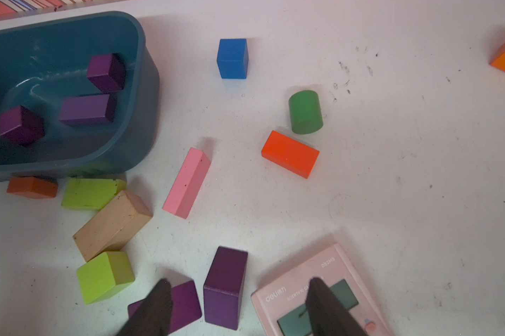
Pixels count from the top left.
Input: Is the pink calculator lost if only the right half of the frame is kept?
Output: no
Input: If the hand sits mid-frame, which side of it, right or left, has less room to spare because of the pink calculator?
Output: right
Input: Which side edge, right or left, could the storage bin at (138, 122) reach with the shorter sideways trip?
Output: left
